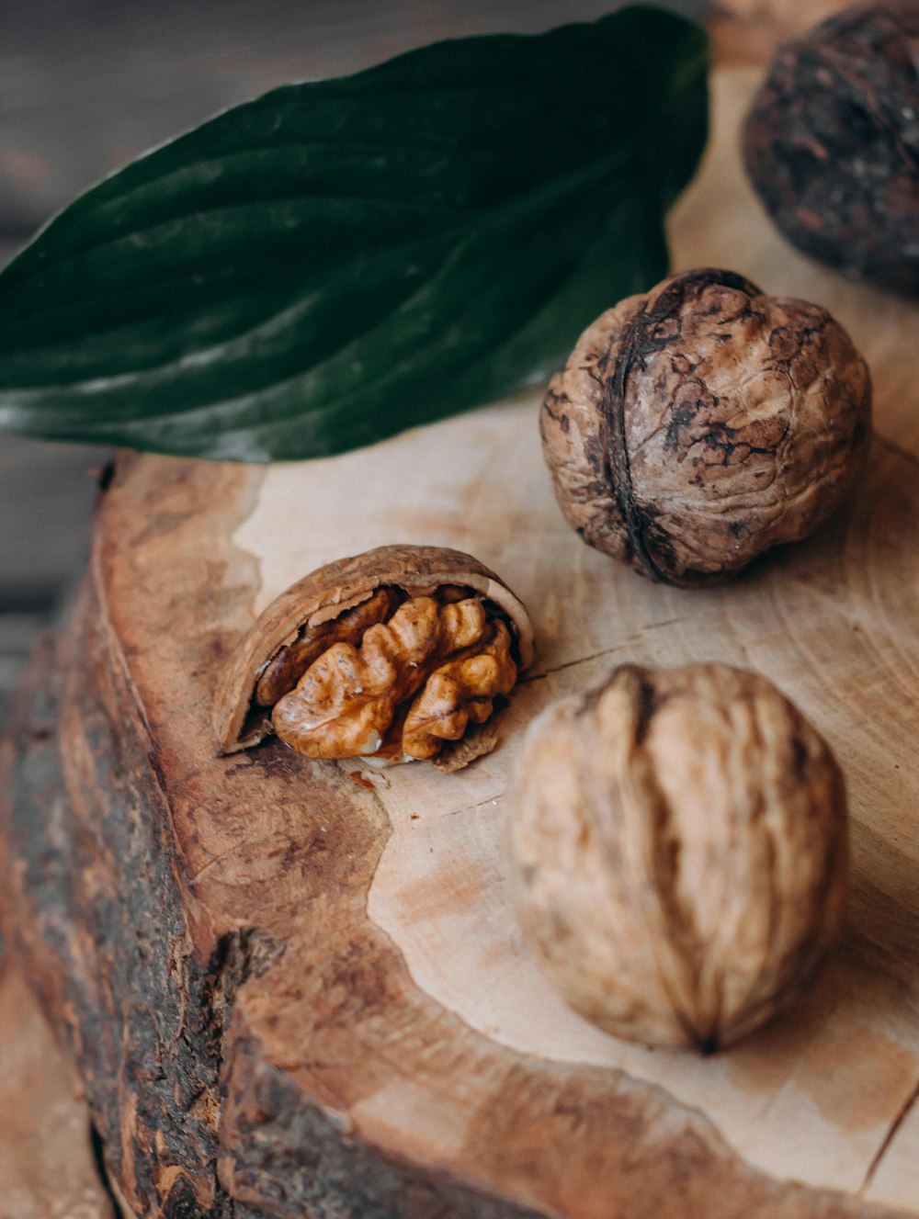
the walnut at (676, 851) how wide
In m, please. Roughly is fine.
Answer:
0.04 m
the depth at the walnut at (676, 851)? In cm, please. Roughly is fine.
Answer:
17 cm
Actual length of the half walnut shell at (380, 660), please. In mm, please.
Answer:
37 mm
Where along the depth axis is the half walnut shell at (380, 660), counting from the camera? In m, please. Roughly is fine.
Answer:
0.20 m
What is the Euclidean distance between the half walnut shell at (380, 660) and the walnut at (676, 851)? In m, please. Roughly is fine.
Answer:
0.05 m
